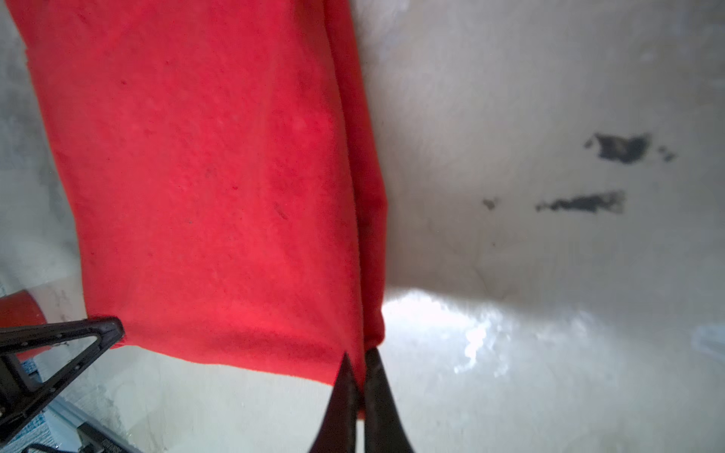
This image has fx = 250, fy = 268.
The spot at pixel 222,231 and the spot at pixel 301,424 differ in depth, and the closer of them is the spot at pixel 222,231.
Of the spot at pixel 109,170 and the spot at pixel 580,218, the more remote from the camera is the spot at pixel 109,170.
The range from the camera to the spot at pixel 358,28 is 10 cm.
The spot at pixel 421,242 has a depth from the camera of 11 cm.
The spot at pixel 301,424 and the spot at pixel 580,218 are 20 cm apart.
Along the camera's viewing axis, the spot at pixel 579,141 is 8 cm out.
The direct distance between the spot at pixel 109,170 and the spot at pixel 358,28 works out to 20 cm.
